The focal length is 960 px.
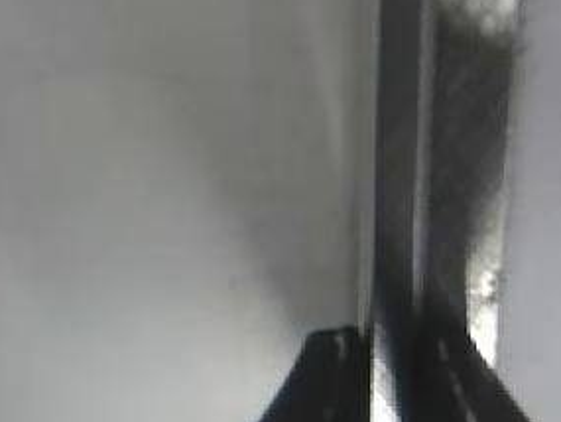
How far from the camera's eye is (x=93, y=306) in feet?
0.360

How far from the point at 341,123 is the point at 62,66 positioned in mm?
29

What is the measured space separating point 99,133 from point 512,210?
4.5cm

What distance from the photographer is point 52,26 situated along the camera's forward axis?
0.323 ft

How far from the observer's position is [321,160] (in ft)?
0.343

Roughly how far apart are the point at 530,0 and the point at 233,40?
0.102 feet

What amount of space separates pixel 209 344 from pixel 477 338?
0.101 feet

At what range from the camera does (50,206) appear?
4.18 inches

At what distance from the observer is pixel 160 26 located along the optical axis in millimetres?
99

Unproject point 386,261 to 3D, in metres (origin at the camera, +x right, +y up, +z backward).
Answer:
(0.012, -0.006, -0.108)

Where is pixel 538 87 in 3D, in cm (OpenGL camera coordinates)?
(2.7, 1.3, -10.0)

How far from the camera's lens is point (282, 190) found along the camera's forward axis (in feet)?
0.348

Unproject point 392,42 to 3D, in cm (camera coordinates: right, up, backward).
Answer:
(1.2, 1.7, -9.9)

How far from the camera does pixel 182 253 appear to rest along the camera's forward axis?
4.27 inches

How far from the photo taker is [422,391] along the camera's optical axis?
0.104 meters

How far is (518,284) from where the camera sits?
10.9 cm
